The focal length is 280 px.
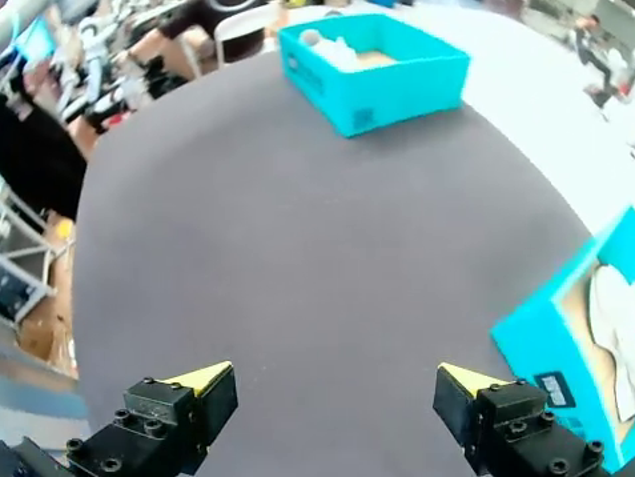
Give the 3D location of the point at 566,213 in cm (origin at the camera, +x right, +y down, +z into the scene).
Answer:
(46.9, -6.3, 37.6)

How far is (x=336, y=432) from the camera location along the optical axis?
0.268 metres

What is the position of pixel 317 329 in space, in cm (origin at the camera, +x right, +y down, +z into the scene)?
(-0.1, 11.3, 33.5)

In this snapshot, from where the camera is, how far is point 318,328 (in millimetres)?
335

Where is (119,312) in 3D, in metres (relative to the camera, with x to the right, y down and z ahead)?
(-0.341, 0.115, 0.379)

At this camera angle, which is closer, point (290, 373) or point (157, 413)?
point (157, 413)

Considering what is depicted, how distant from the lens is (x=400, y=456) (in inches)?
9.54

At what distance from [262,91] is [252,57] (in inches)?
11.41

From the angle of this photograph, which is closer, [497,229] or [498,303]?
[498,303]

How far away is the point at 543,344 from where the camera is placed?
0.663 feet

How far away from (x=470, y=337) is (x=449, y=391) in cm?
26.7

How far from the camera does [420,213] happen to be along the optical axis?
0.403 m

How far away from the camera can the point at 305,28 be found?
1.938 feet

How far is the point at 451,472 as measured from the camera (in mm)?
219

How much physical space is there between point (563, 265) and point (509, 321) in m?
0.194

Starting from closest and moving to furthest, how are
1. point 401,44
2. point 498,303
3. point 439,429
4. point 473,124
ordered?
point 439,429, point 498,303, point 473,124, point 401,44

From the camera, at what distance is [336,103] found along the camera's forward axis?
46.5 centimetres

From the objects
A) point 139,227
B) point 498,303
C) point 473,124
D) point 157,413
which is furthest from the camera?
point 473,124

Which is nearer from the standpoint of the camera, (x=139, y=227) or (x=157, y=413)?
(x=157, y=413)

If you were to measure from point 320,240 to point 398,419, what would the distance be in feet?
0.853

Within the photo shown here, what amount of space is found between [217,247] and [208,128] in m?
0.337

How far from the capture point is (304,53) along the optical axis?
1.585 ft

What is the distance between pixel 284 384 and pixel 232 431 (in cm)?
9.6
